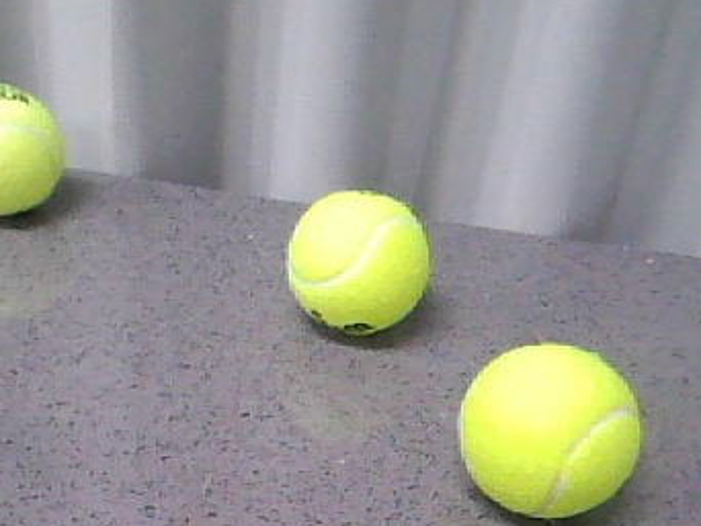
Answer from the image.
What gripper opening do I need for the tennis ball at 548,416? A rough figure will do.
6 centimeters
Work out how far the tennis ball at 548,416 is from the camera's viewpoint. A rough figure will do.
36 centimeters
